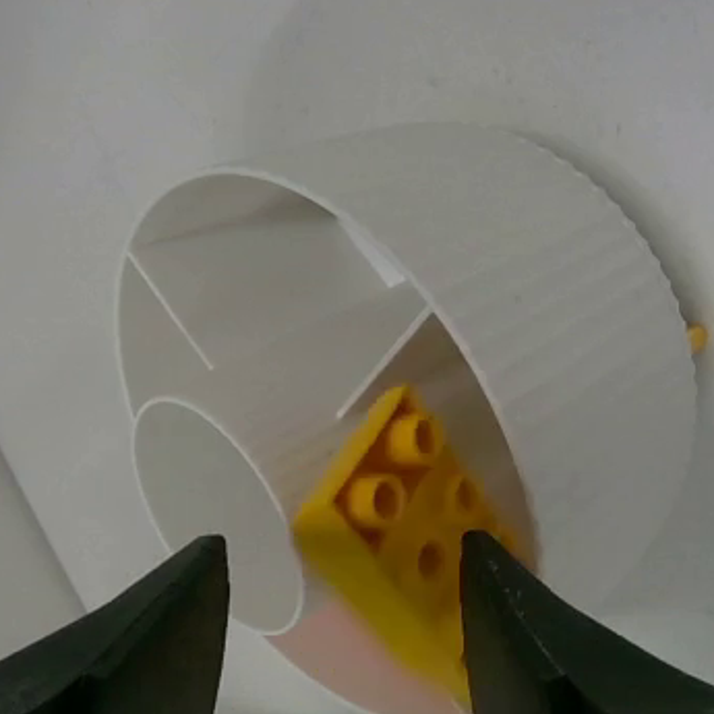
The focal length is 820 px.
**Question:** For alignment with the yellow plastic brick located at column 383, row 520, what lateral step should the arm take (centimeters)? Tell me briefly.
**Answer:** Close to 0.7 cm to the right.

**Question:** How far off is the yellow plastic brick located at column 383, row 520 from whoever took this picture (centimeters)? Tell me briefly.
**Answer:** 13.8 cm.

